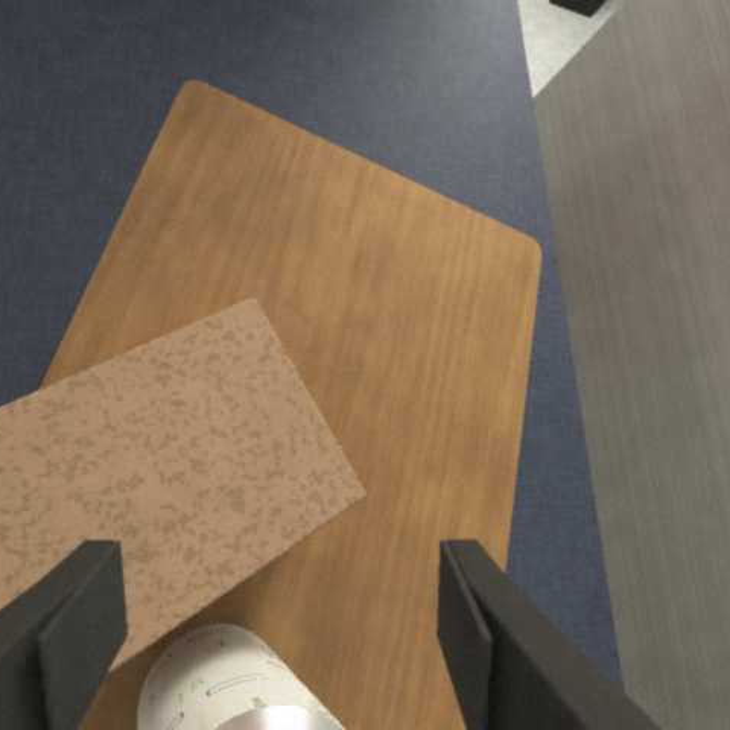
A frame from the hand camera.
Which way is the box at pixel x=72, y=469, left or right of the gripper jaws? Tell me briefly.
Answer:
Confirmed: left.
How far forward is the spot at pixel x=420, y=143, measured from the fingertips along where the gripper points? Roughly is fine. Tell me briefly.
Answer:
Still 0.30 m.
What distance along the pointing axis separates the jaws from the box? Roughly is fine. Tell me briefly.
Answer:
Approx. 0.06 m.
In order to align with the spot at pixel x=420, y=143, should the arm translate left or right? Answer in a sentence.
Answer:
For the spot at pixel x=420, y=143, it's right.
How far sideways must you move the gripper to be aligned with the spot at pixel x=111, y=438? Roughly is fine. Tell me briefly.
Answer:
Approximately 0.07 m left.
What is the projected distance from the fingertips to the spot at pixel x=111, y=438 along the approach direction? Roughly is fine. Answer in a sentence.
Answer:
It's 0.07 m.
